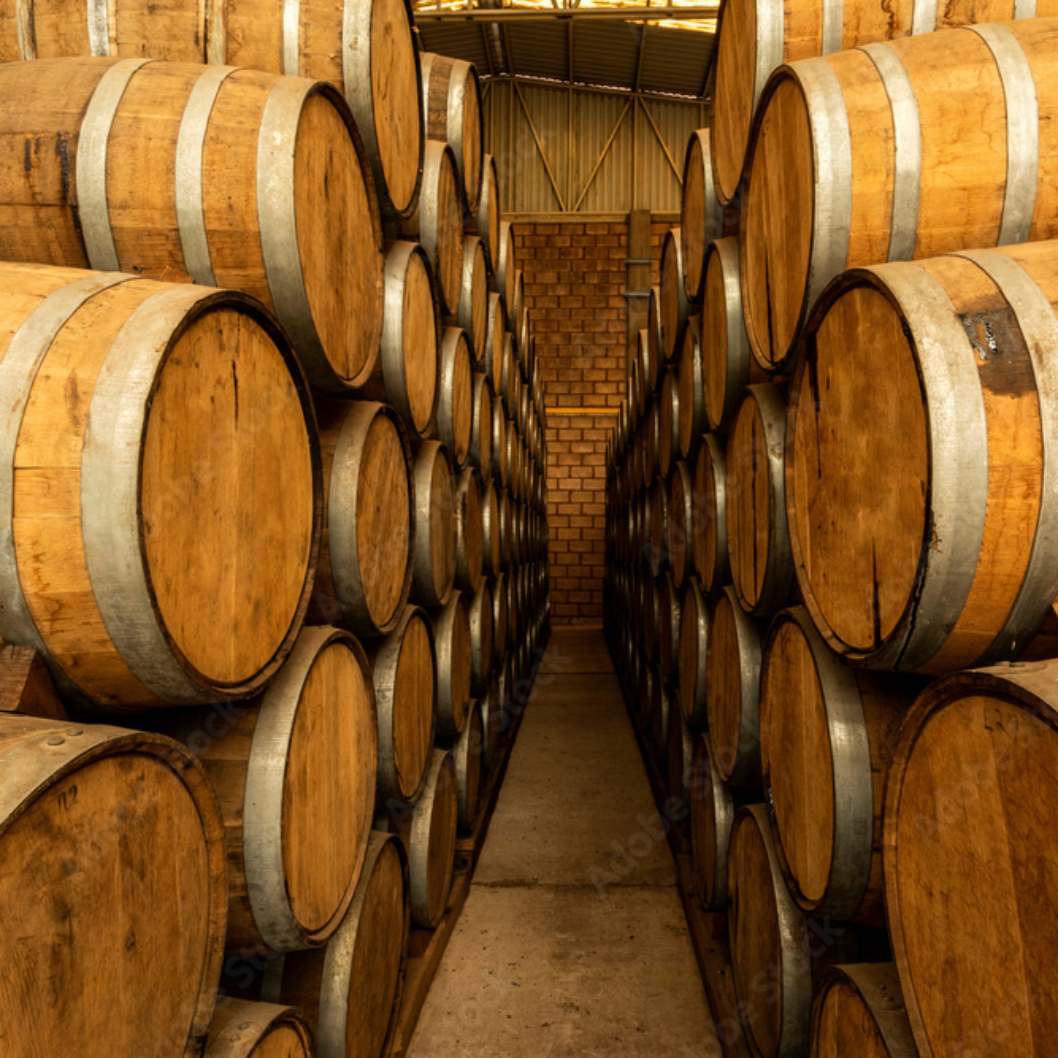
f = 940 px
### What's the camera's distance to the light wooden barrel seen at (291,790)? Tell me briefly.
Somewhere near 5.3 feet.

### Checking: how far is the point at (245,45) from my camera right now? Answer in a sentence.
Its depth is about 6.1 feet.

### Please compute the straight-line distance between the light wooden barrel seen at (291,790) and the point at (971,57). Tell me briefly.
roughly 5.8 feet

